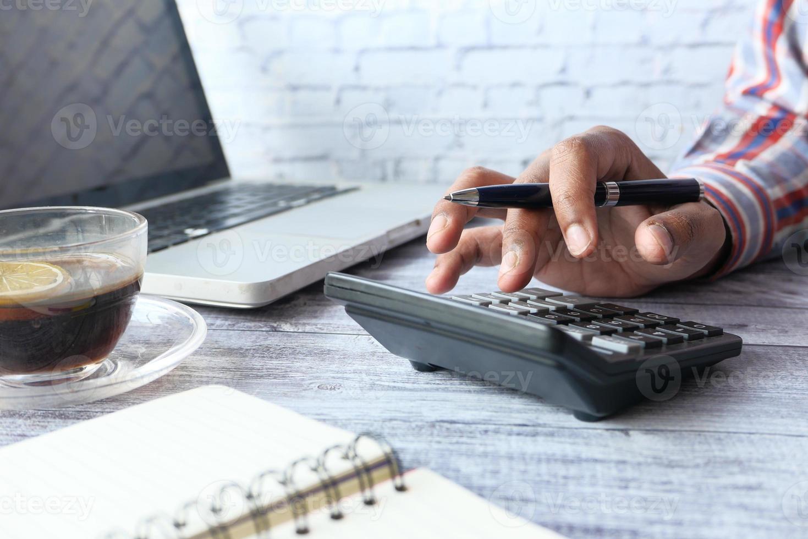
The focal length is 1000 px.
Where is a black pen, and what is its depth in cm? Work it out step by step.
Location: (602, 194)
Edge pixels: (444, 197), (701, 190)
Size in the image = sqrt((701 - 444)^2 + (197 - 190)^2) = 257 px
True size ≈ 12.9 cm
Distance from the camera = focal length * true size / size in the image = 1000 * 12.9 / 257 = 50.2 cm
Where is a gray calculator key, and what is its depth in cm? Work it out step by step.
Location: (572, 301)
Edge pixels: (547, 299), (596, 303)
Size in the image = sqrt((596 - 547)^2 + (303 - 299)^2) = 49 px
True size ≈ 2.3 cm
Distance from the camera = focal length * true size / size in the image = 1000 * 2.3 / 49 = 46.9 cm
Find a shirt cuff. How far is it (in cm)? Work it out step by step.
Location: (737, 212)
Edge pixels: (711, 163), (760, 257)
Size in the image = sqrt((760 - 711)^2 + (257 - 163)^2) = 106 px
True size ≈ 6.2 cm
Distance from the camera = focal length * true size / size in the image = 1000 * 6.2 / 106 = 58.5 cm
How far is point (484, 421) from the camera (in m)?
0.400
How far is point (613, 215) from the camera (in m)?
0.577
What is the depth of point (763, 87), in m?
0.686
